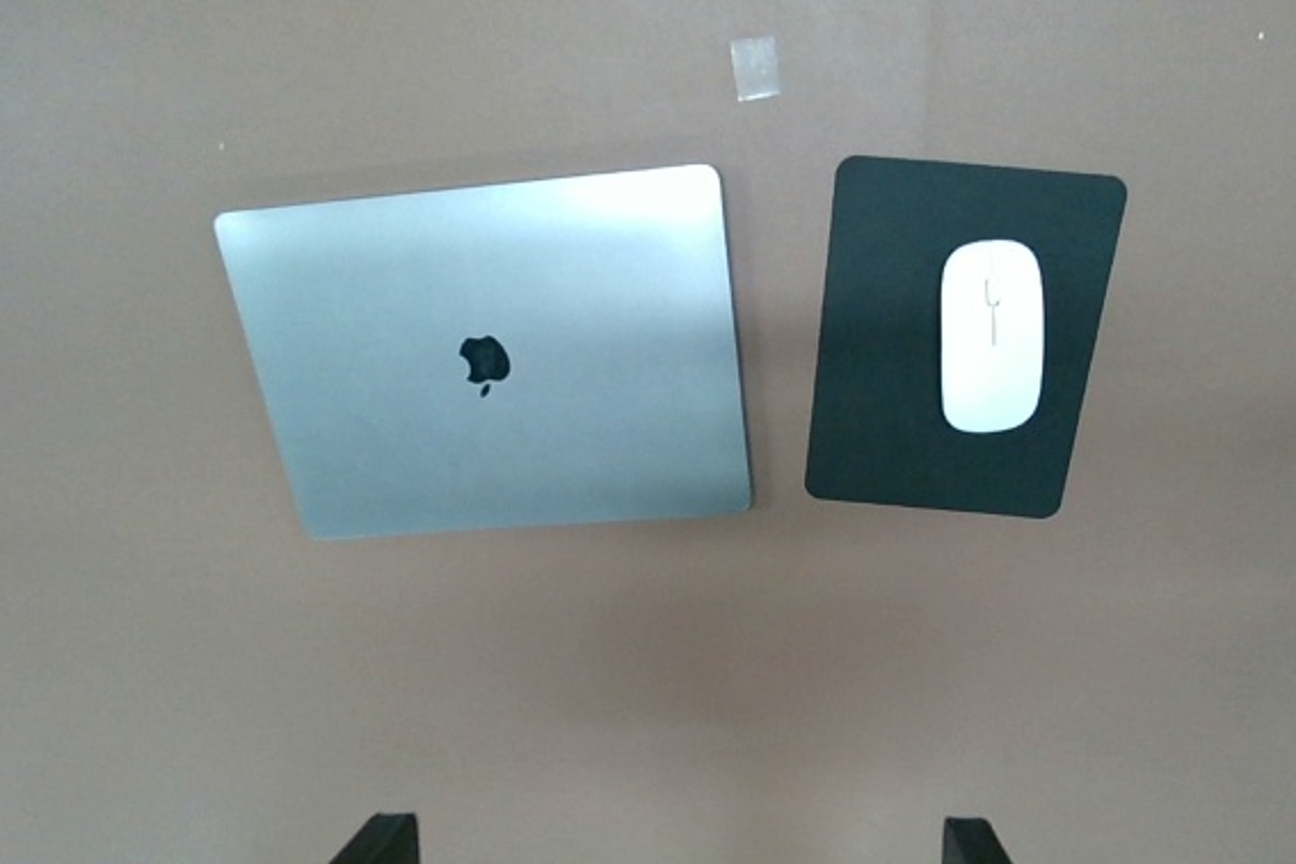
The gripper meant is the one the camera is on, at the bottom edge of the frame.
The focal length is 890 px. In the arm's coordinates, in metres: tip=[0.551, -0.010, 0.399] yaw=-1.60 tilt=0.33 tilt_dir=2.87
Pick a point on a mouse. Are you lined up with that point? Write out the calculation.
Mouse: pixel (993, 309)
Spot straight below the gripper: (772, 342)
Error right in the image ≈ 0.125 m
Error up in the image ≈ 0.024 m
Image right, in the arm's axes = (cos(yaw), sin(yaw)) = (cos(-1.60), sin(-1.60)) = (-0.029, -1.000)
Image up, in the arm's axes = (-sin(yaw), cos(yaw)) = (1.000, -0.029)
Move = error right * image right + error up * image up = 0.125 * (-0.029, -1.000) + 0.024 * (1.000, -0.029) = (0.020, -0.126) m
Target = tip + move = (0.551, -0.010) + (0.020, -0.126) = (0.571, -0.136) m
Length of the move = sqrt(0.020^2 + (-0.126)^2) = 0.128 m
Lined up (within 0.02 m)? 0.128 >= 0.02, so no
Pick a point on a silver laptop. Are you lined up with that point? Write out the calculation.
Silver laptop: pixel (494, 355)
Spot straight below the gripper: (772, 342)
Error right in the image ≈ -0.168 m
Error up in the image ≈ -0.005 m
Image right, in the arm's axes = (cos(yaw), sin(yaw)) = (cos(-1.60), sin(-1.60)) = (-0.029, -1.000)
Image up, in the arm's axes = (-sin(yaw), cos(yaw)) = (1.000, -0.029)
Move = error right * image right + error up * image up = -0.168 * (-0.029, -1.000) + (-0.005) * (1.000, -0.029) = (0.000, 0.168) m
Target = tip + move = (0.551, -0.010) + (0.000, 0.168) = (0.551, 0.158) m
Length of the move = sqrt(0.000^2 + 0.168^2) = 0.168 m
Lined up (within 0.02 m)? 0.168 >= 0.02, so no
